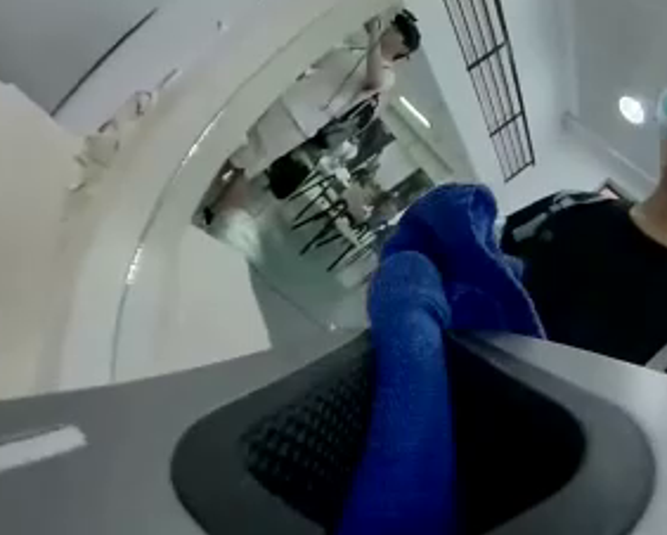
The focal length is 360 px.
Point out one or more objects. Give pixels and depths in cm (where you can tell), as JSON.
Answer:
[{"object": "blue cloth", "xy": [398, 443], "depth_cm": 9.1}, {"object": "mirror", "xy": [611, 102]}]

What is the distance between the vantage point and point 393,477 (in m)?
0.089

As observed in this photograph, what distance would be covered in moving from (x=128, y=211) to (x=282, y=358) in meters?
0.234

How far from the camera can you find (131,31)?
95.5 centimetres

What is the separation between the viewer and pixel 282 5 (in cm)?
26.9

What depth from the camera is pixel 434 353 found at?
102 mm

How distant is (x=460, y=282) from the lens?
0.111 meters

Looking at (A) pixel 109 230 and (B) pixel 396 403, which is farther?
(A) pixel 109 230

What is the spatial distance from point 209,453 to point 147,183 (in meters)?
0.265

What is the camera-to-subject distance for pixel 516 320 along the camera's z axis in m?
0.107

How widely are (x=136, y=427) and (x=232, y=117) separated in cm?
28.4

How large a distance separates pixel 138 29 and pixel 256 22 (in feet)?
3.341

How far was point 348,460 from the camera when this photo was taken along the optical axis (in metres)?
0.096

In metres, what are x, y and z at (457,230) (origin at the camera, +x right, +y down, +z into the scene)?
(0.039, -0.010, 0.109)

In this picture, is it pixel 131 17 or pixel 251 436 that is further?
pixel 131 17

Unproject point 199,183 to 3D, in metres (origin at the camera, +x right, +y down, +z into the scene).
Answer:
(-0.117, -0.067, 0.307)

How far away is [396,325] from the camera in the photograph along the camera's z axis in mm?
106
